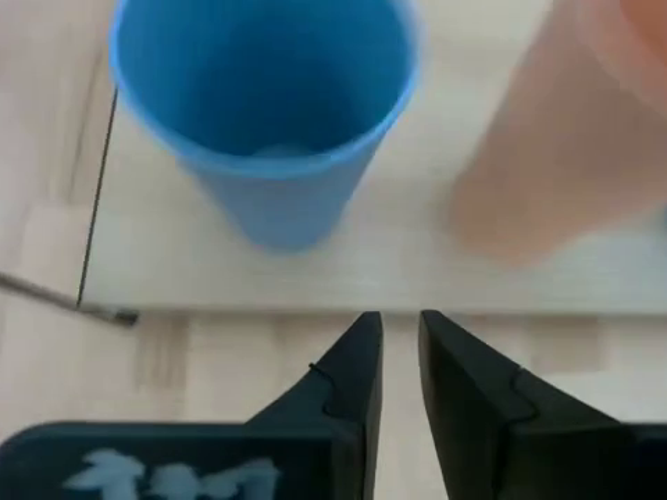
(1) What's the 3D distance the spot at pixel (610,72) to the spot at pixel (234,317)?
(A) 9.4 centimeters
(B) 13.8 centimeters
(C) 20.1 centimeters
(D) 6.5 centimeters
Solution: C
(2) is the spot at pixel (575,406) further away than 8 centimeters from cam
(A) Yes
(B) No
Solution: B
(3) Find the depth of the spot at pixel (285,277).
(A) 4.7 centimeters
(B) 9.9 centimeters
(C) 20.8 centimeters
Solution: C
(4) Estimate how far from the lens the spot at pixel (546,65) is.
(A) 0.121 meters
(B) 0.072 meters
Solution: A
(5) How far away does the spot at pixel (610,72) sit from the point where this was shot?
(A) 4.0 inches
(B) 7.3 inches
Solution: A
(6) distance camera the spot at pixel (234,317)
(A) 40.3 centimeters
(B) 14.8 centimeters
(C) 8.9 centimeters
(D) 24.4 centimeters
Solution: D
